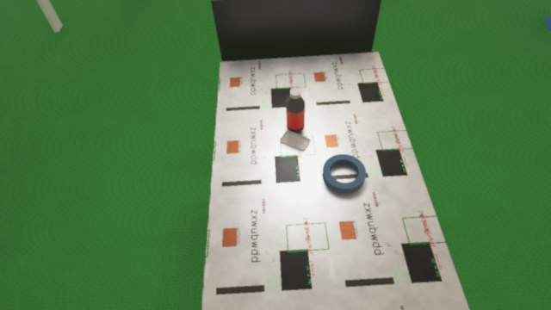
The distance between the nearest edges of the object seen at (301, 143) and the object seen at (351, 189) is 7.7 cm.
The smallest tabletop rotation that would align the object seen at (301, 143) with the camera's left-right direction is 29°.
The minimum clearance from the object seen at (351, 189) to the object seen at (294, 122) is 14.1 cm.
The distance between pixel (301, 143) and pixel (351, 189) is 21.3 cm.
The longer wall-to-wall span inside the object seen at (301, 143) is 7.8 cm.
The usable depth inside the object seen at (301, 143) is 0.8 cm.
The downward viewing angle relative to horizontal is 51°.
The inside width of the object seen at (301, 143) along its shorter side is 4.3 cm.
